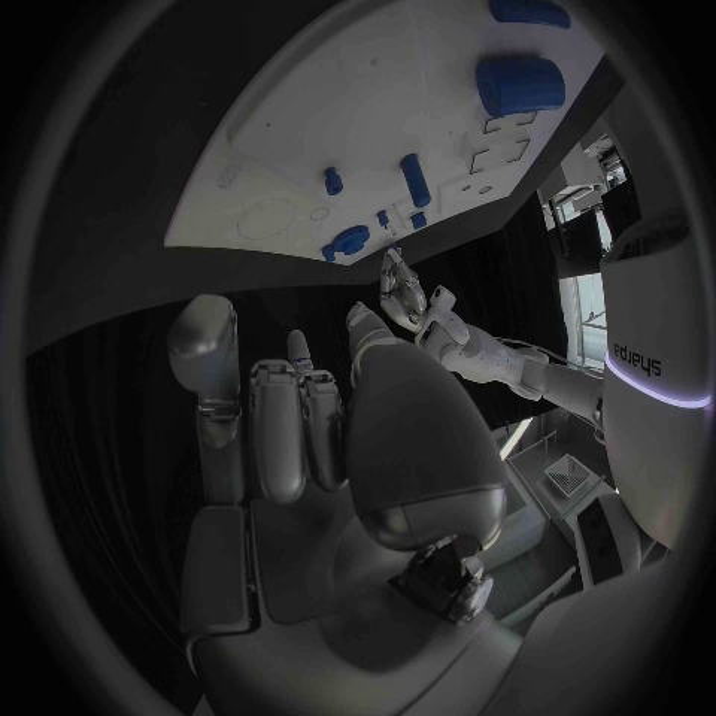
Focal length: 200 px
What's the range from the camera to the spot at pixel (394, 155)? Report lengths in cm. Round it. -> 13 cm from the camera.
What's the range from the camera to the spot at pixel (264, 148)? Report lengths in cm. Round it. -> 9 cm from the camera.
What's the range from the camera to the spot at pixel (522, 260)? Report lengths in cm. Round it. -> 109 cm from the camera.
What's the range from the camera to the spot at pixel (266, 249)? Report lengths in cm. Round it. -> 24 cm from the camera.
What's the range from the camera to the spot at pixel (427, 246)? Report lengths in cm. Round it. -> 60 cm from the camera.
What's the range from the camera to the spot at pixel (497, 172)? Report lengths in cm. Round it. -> 19 cm from the camera.
